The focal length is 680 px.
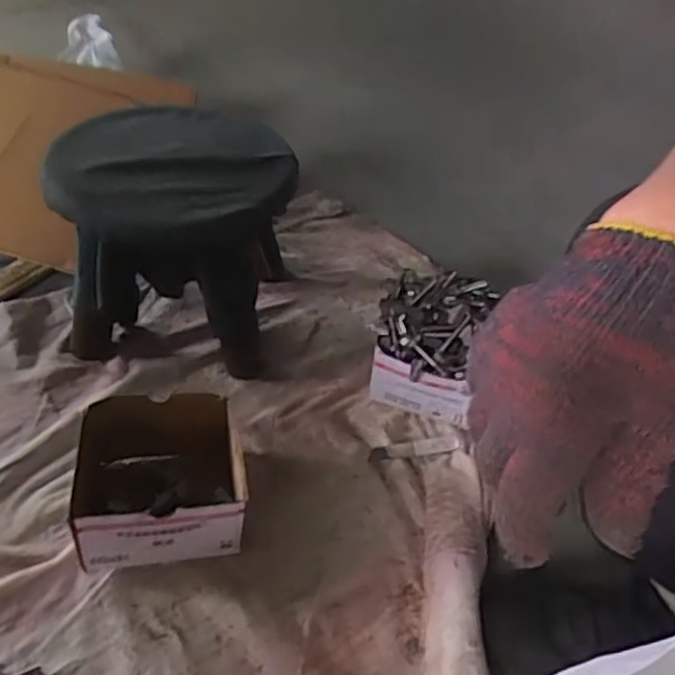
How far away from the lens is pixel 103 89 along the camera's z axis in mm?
1023

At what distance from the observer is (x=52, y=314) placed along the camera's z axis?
0.855 metres

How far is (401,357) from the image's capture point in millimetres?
733

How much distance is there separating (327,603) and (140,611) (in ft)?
0.538

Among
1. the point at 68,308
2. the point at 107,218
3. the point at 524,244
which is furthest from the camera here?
the point at 524,244

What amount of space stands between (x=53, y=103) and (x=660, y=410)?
101.8 cm

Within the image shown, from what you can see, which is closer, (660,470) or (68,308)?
(660,470)

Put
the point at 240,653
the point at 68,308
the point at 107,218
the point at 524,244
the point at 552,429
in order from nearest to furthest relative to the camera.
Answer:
the point at 552,429 < the point at 240,653 < the point at 107,218 < the point at 68,308 < the point at 524,244

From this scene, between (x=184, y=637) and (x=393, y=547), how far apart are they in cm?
20.7

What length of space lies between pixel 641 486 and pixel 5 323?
761 millimetres

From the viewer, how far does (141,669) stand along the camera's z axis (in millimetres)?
561

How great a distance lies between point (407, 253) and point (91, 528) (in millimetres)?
610

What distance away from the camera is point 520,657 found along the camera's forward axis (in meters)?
0.559

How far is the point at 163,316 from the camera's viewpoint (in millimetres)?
875

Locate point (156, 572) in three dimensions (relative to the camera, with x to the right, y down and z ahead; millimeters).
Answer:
(-165, 214, 617)

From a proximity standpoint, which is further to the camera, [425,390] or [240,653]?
[425,390]

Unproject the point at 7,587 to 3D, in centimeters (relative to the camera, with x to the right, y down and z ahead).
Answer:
(-29.1, 22.0, 59.9)

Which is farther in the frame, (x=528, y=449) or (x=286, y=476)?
(x=286, y=476)

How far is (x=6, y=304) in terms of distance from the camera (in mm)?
834

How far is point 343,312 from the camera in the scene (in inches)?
35.86

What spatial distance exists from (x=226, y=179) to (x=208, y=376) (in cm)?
23.0

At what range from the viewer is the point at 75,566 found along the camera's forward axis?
605 millimetres

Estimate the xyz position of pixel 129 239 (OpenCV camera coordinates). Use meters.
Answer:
(-0.208, -0.098, 0.678)
